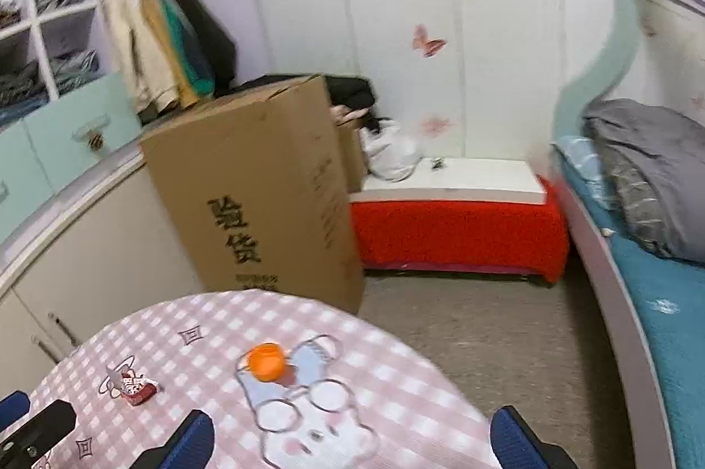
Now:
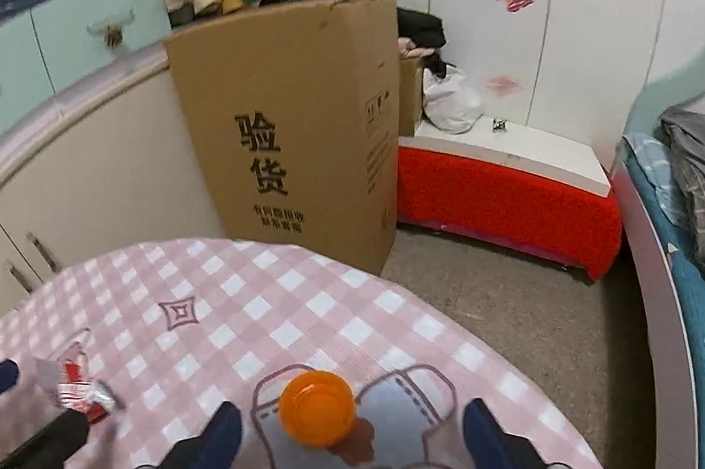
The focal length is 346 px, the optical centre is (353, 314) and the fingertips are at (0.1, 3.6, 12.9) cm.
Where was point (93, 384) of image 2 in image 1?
[143, 379]
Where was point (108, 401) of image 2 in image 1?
[155, 384]
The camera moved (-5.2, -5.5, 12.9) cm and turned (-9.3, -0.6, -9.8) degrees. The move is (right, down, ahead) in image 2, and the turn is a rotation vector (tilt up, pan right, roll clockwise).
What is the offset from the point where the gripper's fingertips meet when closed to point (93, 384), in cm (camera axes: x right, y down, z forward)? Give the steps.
Same point in image 1: (143, 379)
Lens distortion: too large to triangulate
Depth ≈ 14.2 cm
Right of the camera ≈ -13.8 cm
Down from the camera ≈ 3.8 cm
From the fingertips = (right, down, depth) - fingertips = (-13.8, 3.8, 14.2) - (0.1, 3.6, 12.9) = (-13.9, 0.2, 1.3) cm
Between the fingers? no
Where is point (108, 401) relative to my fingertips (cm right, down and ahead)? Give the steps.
Same point in image 1: (155, 384)
Lens distortion: too large to triangulate
Depth ≈ 13.9 cm
Right of the camera ≈ -12.4 cm
Down from the camera ≈ 4.5 cm
From the fingertips = (right, down, depth) - fingertips = (-12.4, 4.5, 13.9) - (0.1, 3.6, 12.9) = (-12.5, 0.9, 1.0) cm
Between the fingers? no
